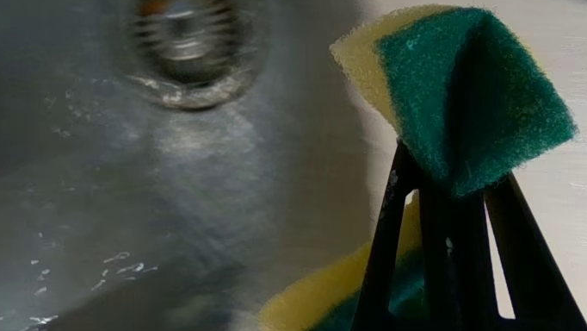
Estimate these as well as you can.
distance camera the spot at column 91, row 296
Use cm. 41.6 centimetres
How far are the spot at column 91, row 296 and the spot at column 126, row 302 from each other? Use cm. 2.2 centimetres
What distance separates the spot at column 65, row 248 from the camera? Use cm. 41.0 centimetres
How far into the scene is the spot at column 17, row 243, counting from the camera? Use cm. 39.7 centimetres
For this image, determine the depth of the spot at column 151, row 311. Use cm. 42.5 centimetres
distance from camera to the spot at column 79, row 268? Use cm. 41.3 centimetres
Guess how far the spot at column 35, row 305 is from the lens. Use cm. 40.4 centimetres
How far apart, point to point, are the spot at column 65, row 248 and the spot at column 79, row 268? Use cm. 1.6 centimetres
